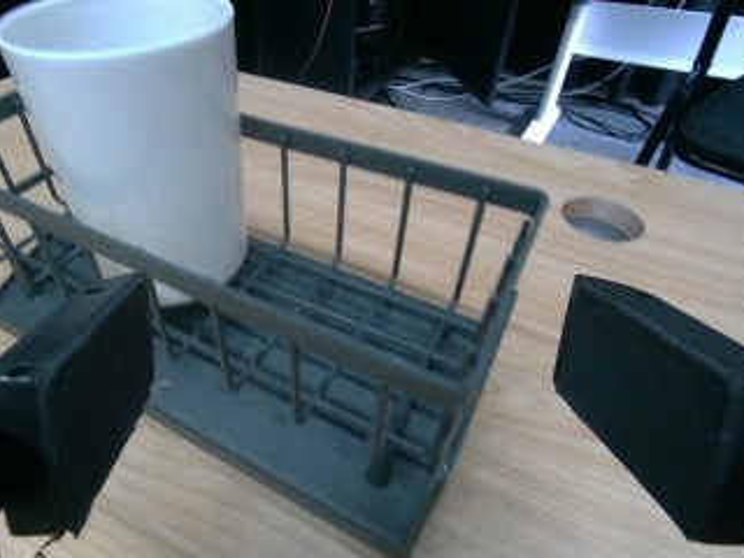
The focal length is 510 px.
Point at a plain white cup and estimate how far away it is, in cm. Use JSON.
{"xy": [122, 63], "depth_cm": 13.5}
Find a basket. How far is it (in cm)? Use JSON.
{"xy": [324, 354], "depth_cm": 12.7}
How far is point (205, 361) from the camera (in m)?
0.218
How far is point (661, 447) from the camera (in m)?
0.070
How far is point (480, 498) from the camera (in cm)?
19.5
